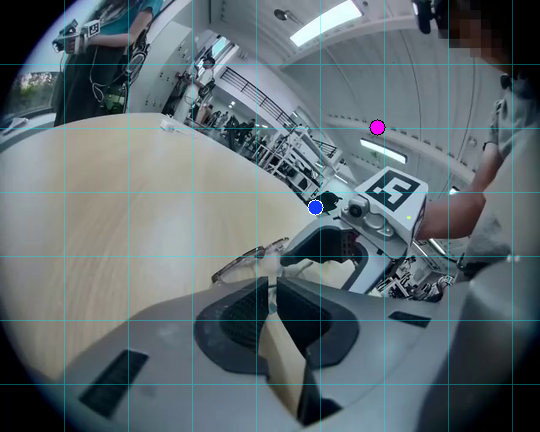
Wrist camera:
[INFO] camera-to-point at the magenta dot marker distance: 200 centimetres
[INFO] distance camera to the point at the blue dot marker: 175 centimetres
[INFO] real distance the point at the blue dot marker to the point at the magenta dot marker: 248 centimetres
